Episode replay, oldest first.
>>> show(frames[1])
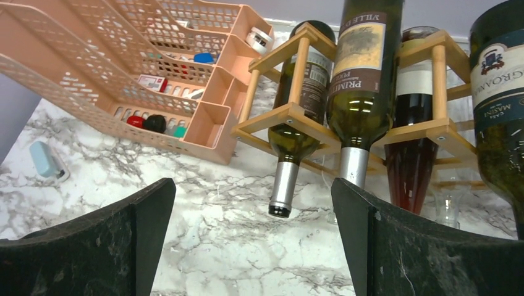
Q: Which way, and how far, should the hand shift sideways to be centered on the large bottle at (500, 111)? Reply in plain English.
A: The side-to-side move that centers the gripper on the large bottle at (500, 111) is 23.0 cm right.
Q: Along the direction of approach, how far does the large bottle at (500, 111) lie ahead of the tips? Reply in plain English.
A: The forward distance from the fingertips along the gripper's pointing direction to the large bottle at (500, 111) is 10.7 cm.
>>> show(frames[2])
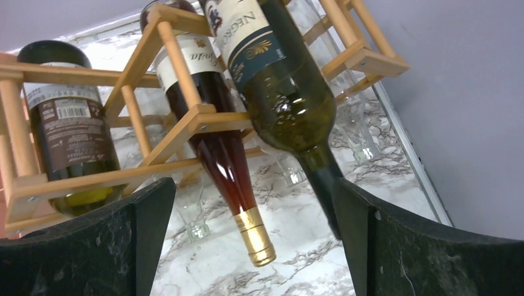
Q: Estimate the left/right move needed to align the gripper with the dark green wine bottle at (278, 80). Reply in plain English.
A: The lateral offset of the dark green wine bottle at (278, 80) from the gripper fingertips is 1.7 cm right.
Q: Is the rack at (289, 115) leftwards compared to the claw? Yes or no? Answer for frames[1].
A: No.
